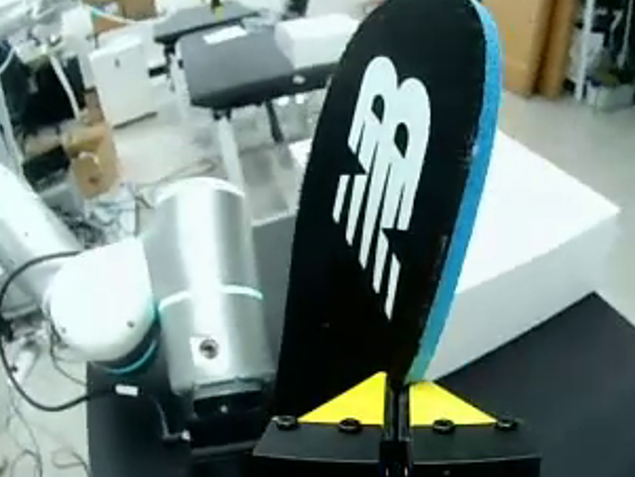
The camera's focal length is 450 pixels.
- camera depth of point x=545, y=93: 295.4 cm.
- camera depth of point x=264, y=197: 203.2 cm.
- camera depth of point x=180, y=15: 297.6 cm.
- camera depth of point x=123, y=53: 318.1 cm.
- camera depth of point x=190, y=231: 38.8 cm.
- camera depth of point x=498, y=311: 44.9 cm.
